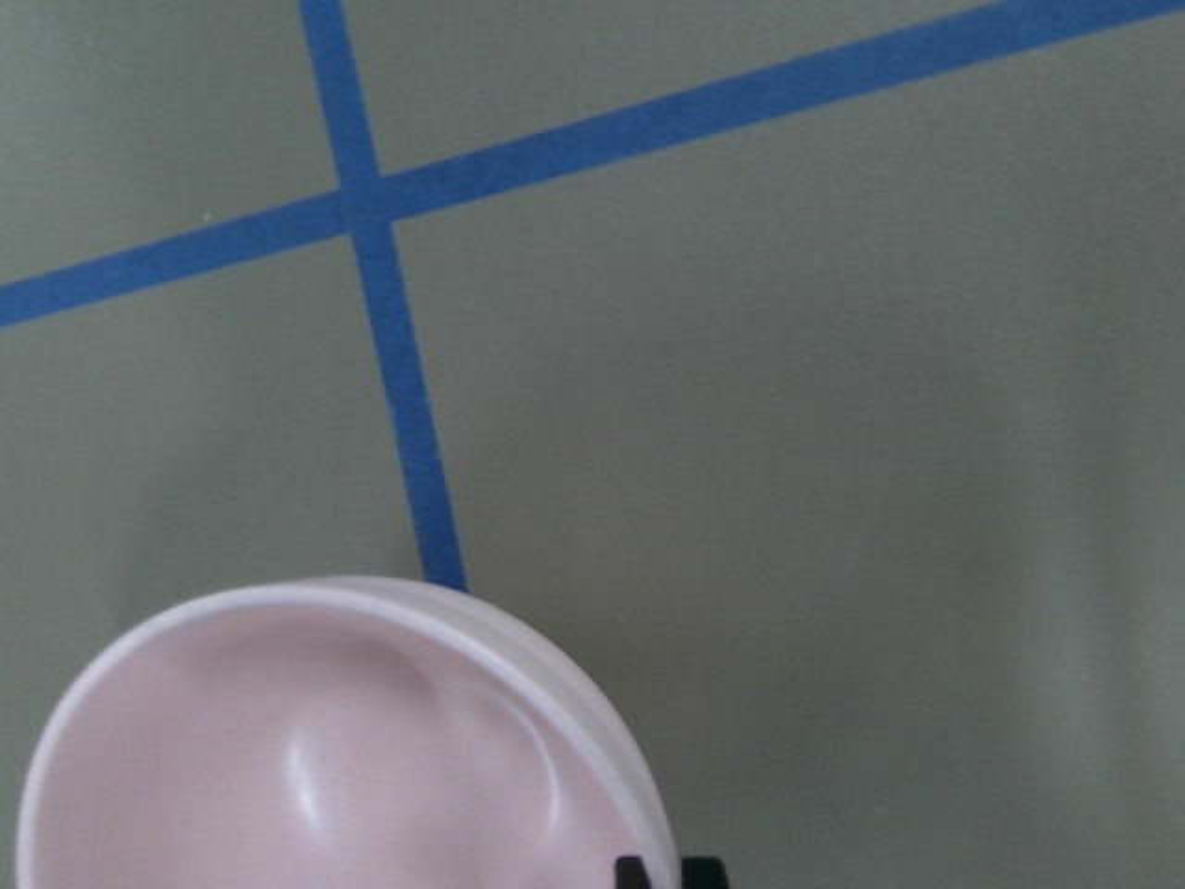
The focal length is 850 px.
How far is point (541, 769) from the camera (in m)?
0.19
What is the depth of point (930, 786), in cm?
18.0
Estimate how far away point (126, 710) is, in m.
0.17
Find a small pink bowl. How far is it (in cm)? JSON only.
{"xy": [347, 732], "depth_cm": 19.4}
